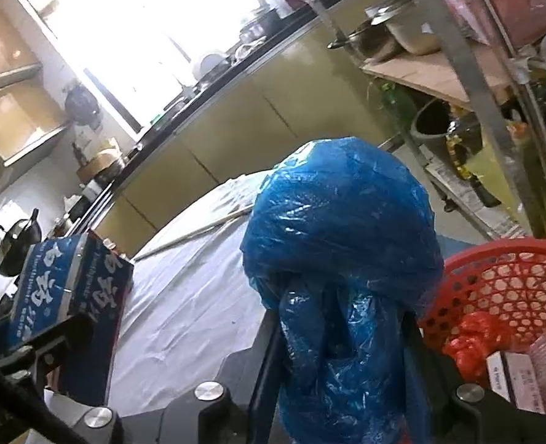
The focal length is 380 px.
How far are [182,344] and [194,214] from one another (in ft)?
1.421

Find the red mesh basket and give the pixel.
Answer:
(544, 285)

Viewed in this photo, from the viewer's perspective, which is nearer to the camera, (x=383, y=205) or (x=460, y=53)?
(x=383, y=205)

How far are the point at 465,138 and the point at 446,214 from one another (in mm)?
532

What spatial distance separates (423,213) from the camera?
4.32 inches

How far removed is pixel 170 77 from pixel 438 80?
6.490 feet

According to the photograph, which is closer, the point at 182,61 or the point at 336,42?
the point at 336,42

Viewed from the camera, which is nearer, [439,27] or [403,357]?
[403,357]

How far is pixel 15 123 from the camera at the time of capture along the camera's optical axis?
5.543 ft

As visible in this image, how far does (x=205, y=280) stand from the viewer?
0.544 meters

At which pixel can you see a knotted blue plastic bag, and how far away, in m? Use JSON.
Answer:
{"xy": [341, 242], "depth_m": 0.105}

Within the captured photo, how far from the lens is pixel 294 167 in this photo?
11.9 cm

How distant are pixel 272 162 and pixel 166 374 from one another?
139.5 cm

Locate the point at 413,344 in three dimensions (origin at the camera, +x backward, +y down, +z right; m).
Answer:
(-0.094, 0.034, 0.037)

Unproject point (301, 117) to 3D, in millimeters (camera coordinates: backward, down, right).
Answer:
(-1644, -465, 120)

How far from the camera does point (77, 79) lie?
2056mm

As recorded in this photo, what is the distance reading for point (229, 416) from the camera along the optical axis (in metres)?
0.076

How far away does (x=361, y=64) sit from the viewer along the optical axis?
0.968 m

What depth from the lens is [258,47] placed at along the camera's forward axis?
1550mm
